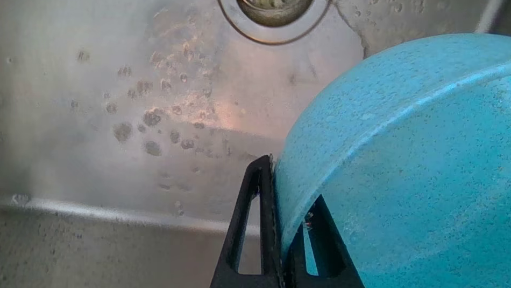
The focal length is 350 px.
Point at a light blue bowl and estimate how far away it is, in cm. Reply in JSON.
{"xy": [433, 146], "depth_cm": 14.0}
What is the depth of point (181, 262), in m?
0.36
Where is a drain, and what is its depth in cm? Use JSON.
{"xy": [273, 13], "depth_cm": 36.3}
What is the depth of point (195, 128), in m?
0.39
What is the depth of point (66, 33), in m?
0.33
